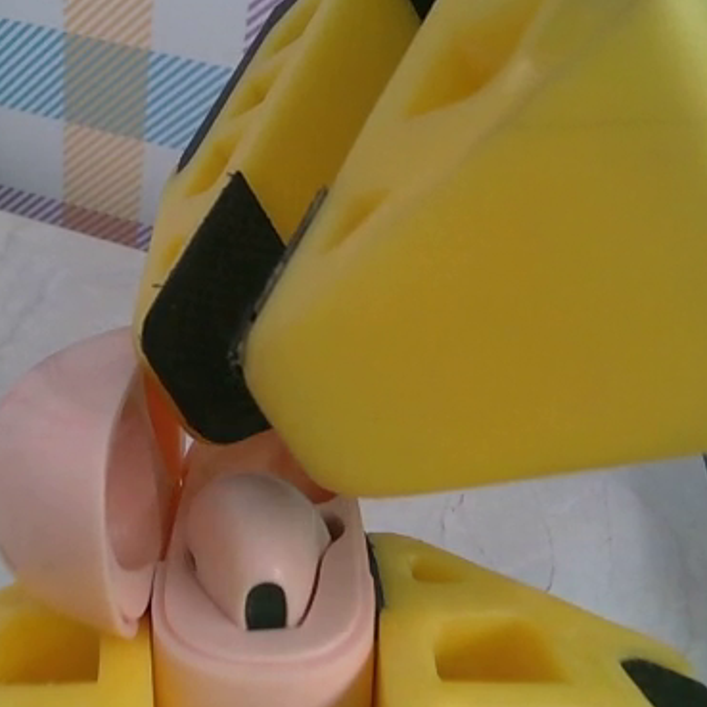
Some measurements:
Q: How far away does the pale pink earbud seen at 255,533 sit from the point where this was shot? A rough figure will do. Write numbers in words.
A: Seven centimetres
